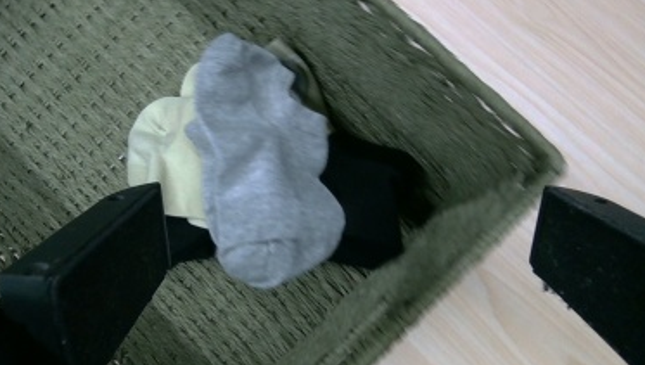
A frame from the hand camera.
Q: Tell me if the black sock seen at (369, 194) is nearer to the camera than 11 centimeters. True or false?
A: false
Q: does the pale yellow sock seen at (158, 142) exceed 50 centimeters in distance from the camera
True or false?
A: false
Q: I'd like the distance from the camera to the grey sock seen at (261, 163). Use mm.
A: 198 millimeters
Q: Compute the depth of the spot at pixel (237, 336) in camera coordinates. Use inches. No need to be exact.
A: 10 inches
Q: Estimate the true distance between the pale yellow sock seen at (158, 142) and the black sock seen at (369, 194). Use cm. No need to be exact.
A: 14 centimeters
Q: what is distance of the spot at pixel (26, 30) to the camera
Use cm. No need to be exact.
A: 28 centimeters
